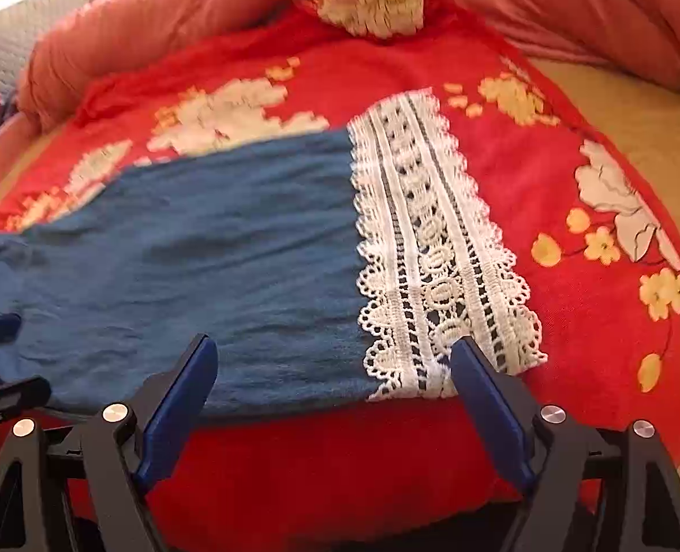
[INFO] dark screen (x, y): not visible
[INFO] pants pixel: x=198, y=273
